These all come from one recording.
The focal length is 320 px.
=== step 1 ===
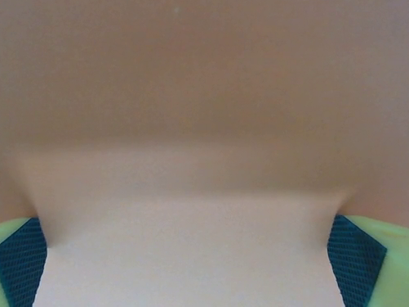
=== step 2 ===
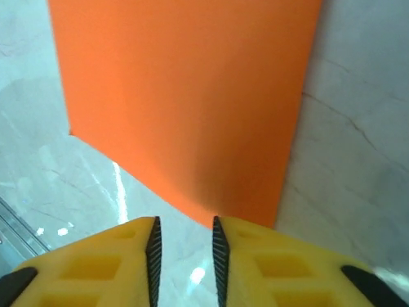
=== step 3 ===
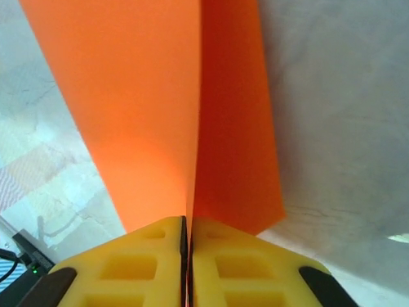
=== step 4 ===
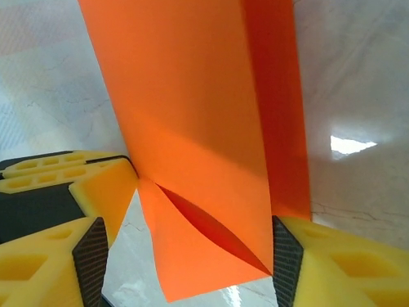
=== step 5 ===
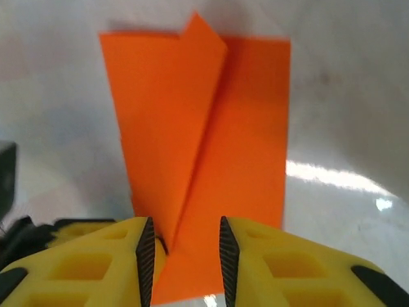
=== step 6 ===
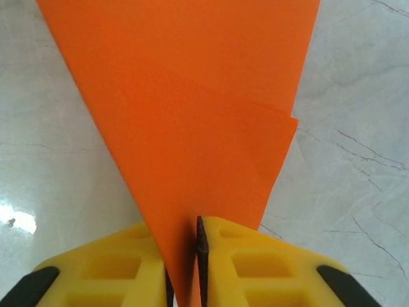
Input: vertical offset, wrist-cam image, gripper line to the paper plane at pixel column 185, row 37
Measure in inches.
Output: 2.0 inches up
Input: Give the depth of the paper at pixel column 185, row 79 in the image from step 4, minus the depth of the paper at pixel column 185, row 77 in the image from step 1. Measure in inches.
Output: 1.5 inches
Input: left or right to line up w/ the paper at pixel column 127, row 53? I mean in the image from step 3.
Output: left
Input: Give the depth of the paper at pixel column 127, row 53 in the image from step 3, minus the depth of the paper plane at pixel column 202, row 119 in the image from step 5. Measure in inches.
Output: -1.5 inches
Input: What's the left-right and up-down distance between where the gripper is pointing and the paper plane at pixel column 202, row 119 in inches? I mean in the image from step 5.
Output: 0.3 inches right, then 0.4 inches up
